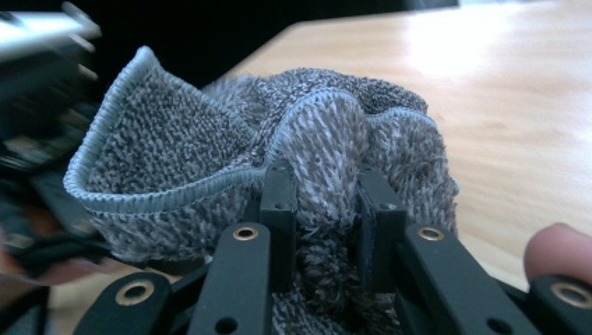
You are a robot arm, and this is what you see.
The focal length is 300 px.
Which of pixel (162, 170) or pixel (243, 23) is the shorter distance from the camera? Use a full sentence.
Of pixel (162, 170) and pixel (243, 23), the lower depth value goes to pixel (162, 170).
Please determine how far apart pixel (388, 261) and pixel (243, 23) are. Report lengths in inches. Use a full sentence.
The real-world distance between pixel (388, 261) and pixel (243, 23) is approximately 52.4 inches.
Would you say pixel (249, 24) is behind pixel (324, 282), depth-wise, from the camera's view? Reply YES or NO.
YES
What is the distance between the camera and pixel (492, 18)? Report lengths in inches. Use a full sentence.
The distance from the camera to pixel (492, 18) comes out to 14.9 inches.
Which is nearer to us in this shot, pixel (242, 92) or pixel (388, 261)? Use a full sentence.
The nearer to the camera, of pixel (242, 92) and pixel (388, 261), is pixel (388, 261).
